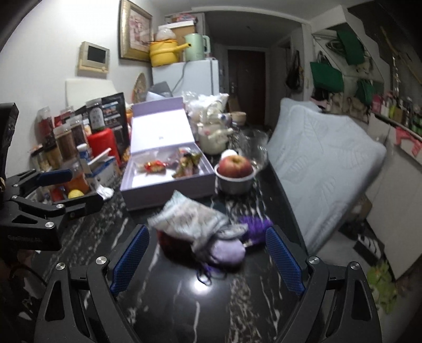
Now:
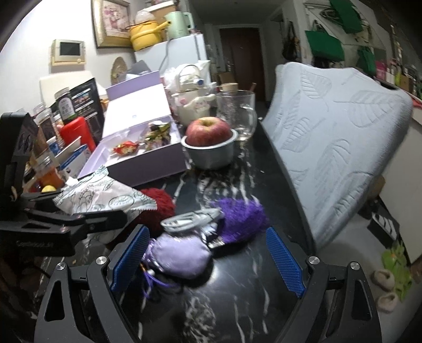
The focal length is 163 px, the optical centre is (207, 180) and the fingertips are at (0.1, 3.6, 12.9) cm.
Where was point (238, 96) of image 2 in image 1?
[256, 138]
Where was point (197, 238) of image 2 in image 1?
[239, 242]
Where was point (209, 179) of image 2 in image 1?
[233, 201]
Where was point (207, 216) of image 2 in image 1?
[241, 229]
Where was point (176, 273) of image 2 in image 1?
[226, 263]
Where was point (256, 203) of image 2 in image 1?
[268, 221]
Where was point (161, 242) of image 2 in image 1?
[216, 243]
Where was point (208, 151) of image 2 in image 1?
[236, 182]
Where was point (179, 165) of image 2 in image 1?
[210, 189]
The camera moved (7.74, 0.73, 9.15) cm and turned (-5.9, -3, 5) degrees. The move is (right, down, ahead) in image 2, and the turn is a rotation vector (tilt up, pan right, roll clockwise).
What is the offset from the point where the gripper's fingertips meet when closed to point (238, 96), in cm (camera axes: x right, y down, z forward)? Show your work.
Match in image 1: (256, 138)
Lens distortion: significant, but it mostly cancels in the depth
Without the rotation = (256, 138) rotated by (5.9, 3, -5) degrees = (263, 114)
Disparity in x = 263 − 238 = 25 px
Pixels from centre = 263 − 207 = 56 px
Depth = (focal length × move right − pixels from centre × move ahead) / disparity = (163 × 7.74 − 56 × 9.15) / 25 = (1261.62 − 512.4) / 25 = 749.22 / 25 = 30.0 cm
Right of the camera ≈ 6.3 cm
Down from the camera ≈ -17.2 cm
Offset = (right, down, depth) − fingertips = (6.3, -17.2, 30.0) − (0.1, 3.6, 12.9) = (6.2, -20.8, 17.1) cm
Is that point where the fingertips would close? no
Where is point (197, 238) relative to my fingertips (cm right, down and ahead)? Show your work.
Match in image 1: (239, 242)
Lens distortion: too large to triangulate
Depth ≈ 15.2 cm
Right of the camera ≈ -1.0 cm
Down from the camera ≈ 5.7 cm
Offset = (right, down, depth) − fingertips = (-1.0, 5.7, 15.2) − (0.1, 3.6, 12.9) = (-1.1, 2.1, 2.3) cm
Is that point where the fingertips would close? no
